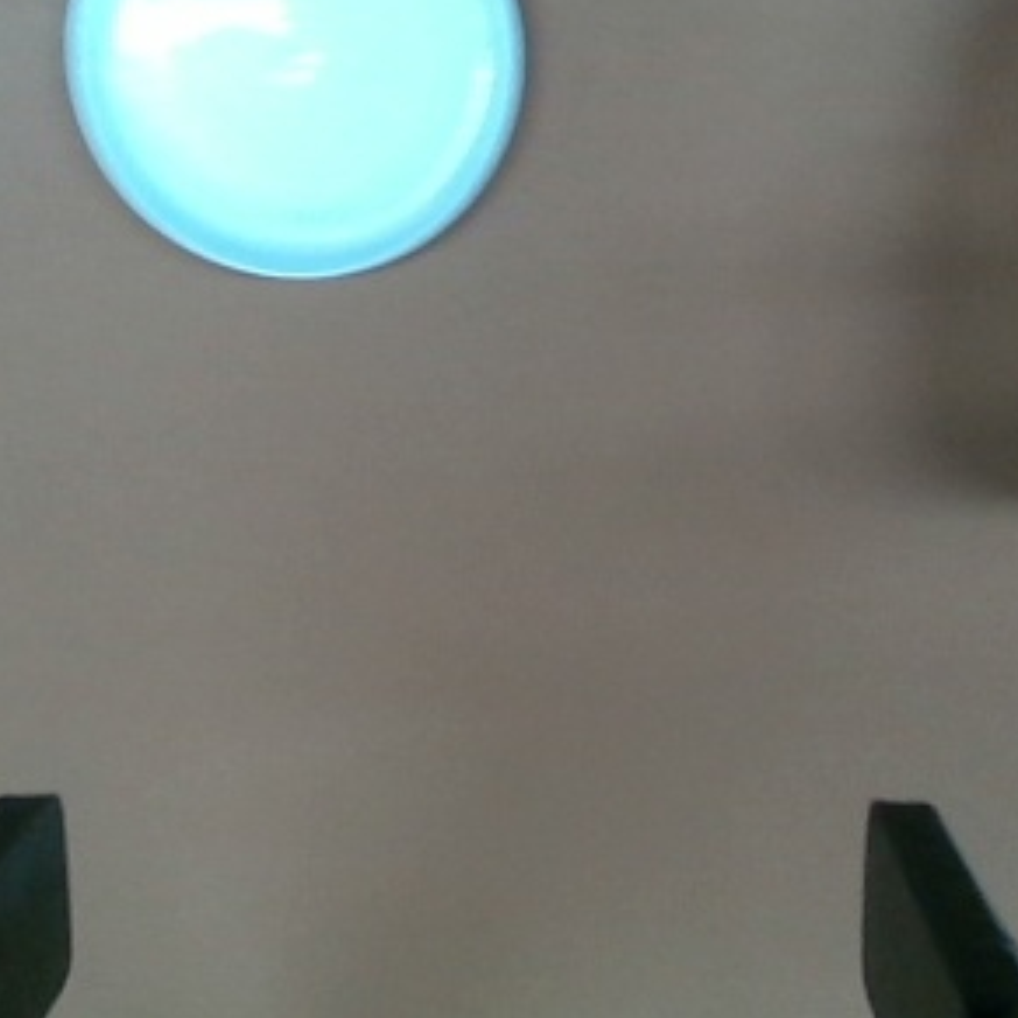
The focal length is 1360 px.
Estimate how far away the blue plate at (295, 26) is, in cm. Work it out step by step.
Actual span ≈ 19.0 cm
Opposite edges: (68, 52), (522, 52)
Span in pixels = 522 - 68 = 454 px
Distance from the camera = focal length * actual span / span in pixels = 1360 * 19.0 / 454 = 56.9 cm
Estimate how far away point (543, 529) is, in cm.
62.7
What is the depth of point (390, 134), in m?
0.58
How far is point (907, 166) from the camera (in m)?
0.60
